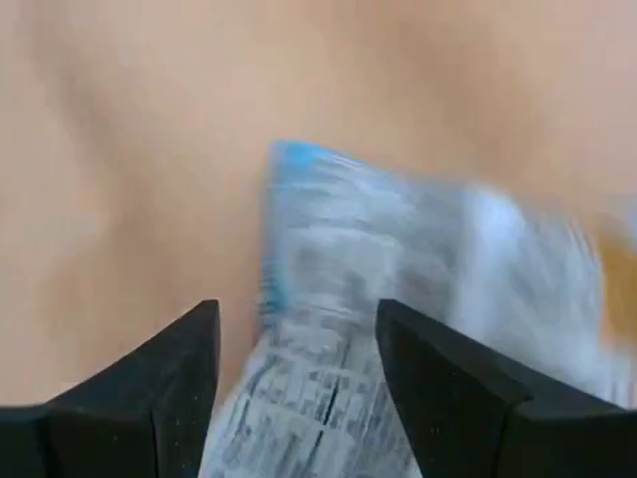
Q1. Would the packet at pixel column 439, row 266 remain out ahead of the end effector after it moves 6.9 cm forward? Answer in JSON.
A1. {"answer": false}

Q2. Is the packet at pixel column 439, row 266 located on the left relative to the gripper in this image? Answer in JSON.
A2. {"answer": false}

